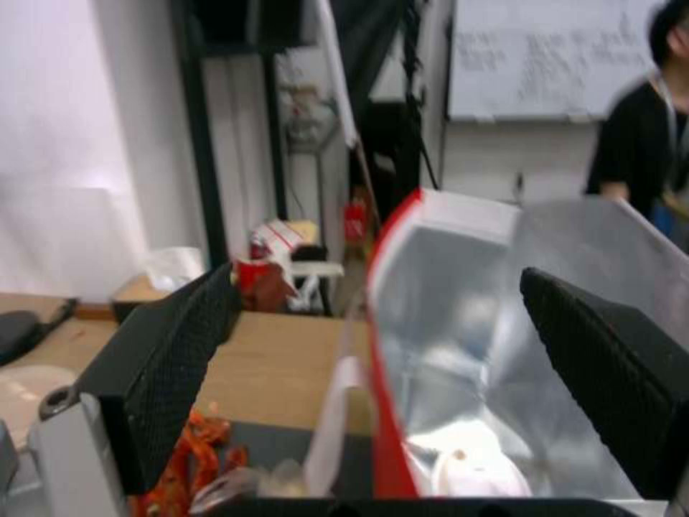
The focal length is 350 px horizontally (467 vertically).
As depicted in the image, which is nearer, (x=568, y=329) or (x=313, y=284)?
(x=568, y=329)

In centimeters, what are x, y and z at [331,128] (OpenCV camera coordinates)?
(-8.1, -57.9, 207.7)

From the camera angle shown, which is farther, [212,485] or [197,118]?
[197,118]

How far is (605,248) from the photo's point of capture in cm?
32.4

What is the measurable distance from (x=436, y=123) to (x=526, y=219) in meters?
2.397

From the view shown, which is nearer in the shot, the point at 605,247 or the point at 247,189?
the point at 605,247

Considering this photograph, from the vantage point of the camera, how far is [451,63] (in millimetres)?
2342

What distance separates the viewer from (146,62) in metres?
0.751

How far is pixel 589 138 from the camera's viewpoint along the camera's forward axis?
104.14 inches

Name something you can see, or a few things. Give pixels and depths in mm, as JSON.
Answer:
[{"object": "takeout bag", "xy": [459, 337], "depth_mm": 408}]

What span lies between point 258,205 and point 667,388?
1.303 metres

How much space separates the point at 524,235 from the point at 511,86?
2.404 metres

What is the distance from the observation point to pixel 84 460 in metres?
0.059

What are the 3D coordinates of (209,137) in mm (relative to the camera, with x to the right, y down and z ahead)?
(-320, -213, 818)

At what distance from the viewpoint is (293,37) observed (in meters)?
1.124

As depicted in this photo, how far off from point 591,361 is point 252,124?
1.265m

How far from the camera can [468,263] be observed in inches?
14.52

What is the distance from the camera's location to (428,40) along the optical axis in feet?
7.872
